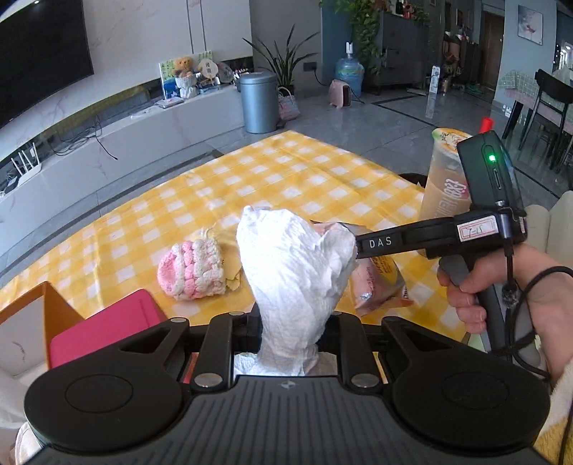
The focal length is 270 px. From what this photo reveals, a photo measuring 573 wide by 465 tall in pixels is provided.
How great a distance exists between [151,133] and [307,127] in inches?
38.56

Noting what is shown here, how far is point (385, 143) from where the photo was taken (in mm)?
1485

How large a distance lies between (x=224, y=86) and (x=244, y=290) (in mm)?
1633

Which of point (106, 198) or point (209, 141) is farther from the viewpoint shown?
point (209, 141)

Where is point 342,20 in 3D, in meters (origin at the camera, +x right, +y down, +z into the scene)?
(0.508, -2.018, 1.822)

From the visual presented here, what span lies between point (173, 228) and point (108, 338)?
10.34 inches

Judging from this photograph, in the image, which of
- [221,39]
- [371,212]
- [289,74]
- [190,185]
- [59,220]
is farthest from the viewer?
[289,74]

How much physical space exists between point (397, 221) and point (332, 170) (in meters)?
0.17

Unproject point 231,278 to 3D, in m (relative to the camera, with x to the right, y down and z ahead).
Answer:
(-0.066, 0.046, 0.308)

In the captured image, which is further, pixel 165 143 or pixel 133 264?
pixel 165 143

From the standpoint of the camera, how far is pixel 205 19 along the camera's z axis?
1.26 metres

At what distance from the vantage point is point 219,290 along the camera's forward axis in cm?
29.7

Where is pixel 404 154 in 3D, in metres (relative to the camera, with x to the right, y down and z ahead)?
(0.668, -0.485, 1.384)

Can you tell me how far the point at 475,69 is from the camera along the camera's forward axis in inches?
135.11

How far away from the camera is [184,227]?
0.39 m

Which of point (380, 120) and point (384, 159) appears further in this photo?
point (380, 120)

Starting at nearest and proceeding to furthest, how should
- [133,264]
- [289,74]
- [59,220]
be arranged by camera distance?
1. [133,264]
2. [59,220]
3. [289,74]

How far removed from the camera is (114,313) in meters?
0.16

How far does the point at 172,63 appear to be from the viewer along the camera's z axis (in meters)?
1.31

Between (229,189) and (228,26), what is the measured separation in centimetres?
168.7

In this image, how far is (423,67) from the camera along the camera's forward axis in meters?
2.57

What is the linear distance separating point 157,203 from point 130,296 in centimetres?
31.2

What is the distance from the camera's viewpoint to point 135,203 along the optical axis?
17.59 inches
